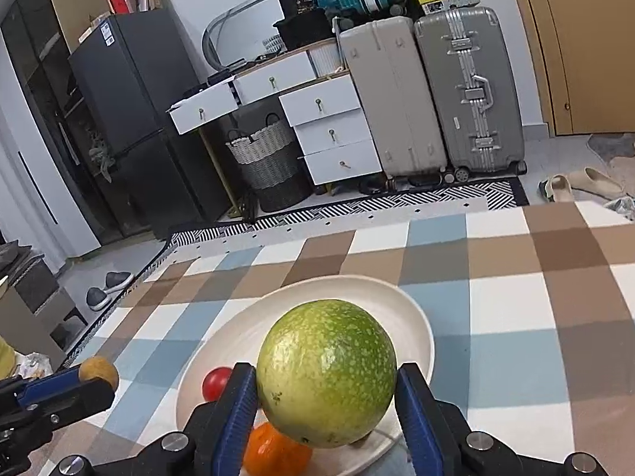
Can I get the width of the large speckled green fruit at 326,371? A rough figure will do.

About 5 cm.

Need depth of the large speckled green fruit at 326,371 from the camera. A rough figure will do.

Roughly 11 cm from the viewpoint.

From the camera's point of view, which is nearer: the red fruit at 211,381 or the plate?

The red fruit is closer to the camera.

